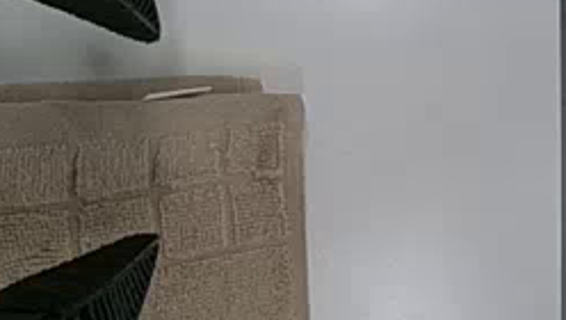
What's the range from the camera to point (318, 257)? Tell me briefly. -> About 25.8 centimetres from the camera.
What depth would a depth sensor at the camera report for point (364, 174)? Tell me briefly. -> 26.4 centimetres or so.
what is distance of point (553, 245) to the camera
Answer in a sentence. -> Its depth is about 33.8 centimetres.
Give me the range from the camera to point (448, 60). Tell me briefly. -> Depth: 27.9 centimetres.
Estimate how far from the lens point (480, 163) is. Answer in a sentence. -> It's roughly 29.9 centimetres from the lens.
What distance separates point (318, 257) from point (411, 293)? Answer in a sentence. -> It comes to 6.9 centimetres.
